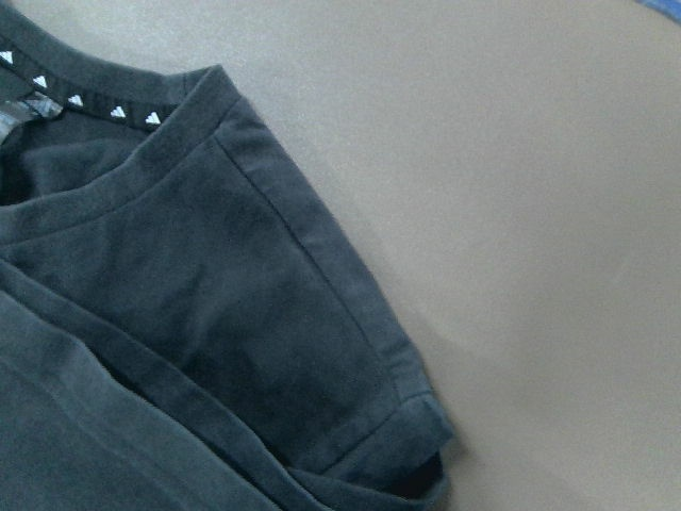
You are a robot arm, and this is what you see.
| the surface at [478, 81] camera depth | 189 mm. |
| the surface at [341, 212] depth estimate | 188 mm. |
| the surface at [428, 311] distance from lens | 179 mm. |
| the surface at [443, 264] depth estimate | 180 mm. |
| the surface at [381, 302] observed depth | 175 mm. |
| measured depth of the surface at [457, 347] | 175 mm. |
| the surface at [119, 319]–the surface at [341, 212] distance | 92 mm. |
